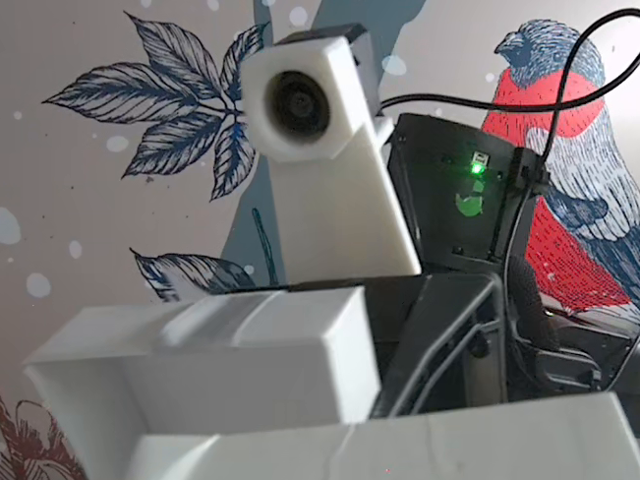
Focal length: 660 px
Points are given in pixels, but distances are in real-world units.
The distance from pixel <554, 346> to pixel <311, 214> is 6.0 in.
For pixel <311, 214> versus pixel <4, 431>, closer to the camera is pixel <311, 214>.
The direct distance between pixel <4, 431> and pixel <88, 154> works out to 11.2 in.
